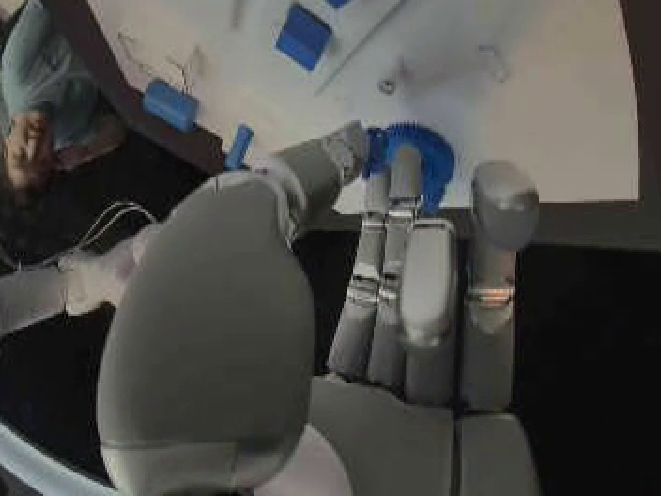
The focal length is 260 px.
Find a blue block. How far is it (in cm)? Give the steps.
Location: (305, 36)
Endpoints: (289, 57), (315, 18)
Size in pixels = √((315 - 289)² + (57 - 18)²) = 47 px
Physical size ≈ 2.0 cm
Depth = focal length · physical size / size in pixels = 260 · 2.0 / 47 = 11.1 cm
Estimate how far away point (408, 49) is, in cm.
10.8
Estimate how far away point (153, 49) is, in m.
0.16
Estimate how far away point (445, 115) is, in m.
0.13
